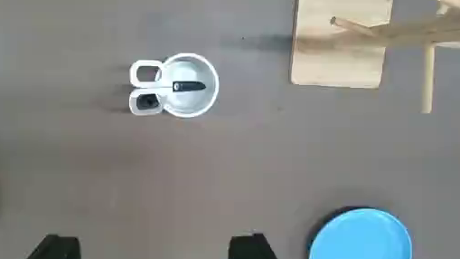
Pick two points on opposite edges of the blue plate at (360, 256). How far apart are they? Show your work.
True span: about 19.4 cm
Edge pixels: (309, 256), (411, 256)
Apparent span = 411 - 309 = 102 px
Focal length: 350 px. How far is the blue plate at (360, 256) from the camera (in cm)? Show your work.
Depth = focal length * true span / apparent span = 350 * 19.4 / 102 = 66.6 cm
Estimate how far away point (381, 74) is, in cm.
61.2
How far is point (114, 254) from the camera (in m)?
0.66
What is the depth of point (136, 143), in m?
0.62
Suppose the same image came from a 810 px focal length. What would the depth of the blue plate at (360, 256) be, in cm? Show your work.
Depth = focal length * true span / apparent span = 810 * 19.4 / 102 = 154.1 cm
